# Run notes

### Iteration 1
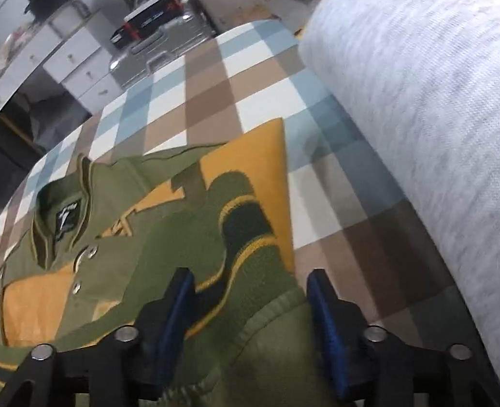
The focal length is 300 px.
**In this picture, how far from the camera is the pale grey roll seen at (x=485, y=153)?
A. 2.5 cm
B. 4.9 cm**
B

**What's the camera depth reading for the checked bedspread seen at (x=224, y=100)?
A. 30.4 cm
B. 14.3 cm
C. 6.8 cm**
A

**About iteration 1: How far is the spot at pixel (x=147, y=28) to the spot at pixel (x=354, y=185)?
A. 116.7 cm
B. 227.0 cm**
A

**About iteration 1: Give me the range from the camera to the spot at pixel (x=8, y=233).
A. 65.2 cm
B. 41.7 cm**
B


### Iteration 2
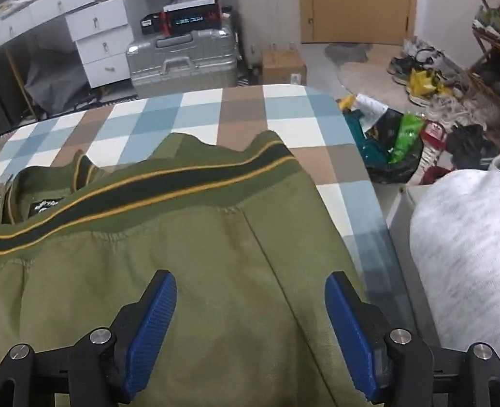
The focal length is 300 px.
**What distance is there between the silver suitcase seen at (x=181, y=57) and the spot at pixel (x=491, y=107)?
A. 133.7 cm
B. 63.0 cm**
A

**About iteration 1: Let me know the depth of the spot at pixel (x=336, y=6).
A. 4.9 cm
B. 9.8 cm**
B

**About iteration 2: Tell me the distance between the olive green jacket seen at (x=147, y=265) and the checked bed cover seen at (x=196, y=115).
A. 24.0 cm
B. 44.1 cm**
A

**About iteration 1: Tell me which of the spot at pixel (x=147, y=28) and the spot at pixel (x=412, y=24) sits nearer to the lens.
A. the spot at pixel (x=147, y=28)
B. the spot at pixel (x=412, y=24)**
B

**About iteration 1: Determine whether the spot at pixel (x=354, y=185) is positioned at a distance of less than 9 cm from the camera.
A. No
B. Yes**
A

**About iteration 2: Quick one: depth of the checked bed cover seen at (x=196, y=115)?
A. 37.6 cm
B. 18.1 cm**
A

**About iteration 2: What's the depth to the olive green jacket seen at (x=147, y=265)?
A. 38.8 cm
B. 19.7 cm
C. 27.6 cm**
B

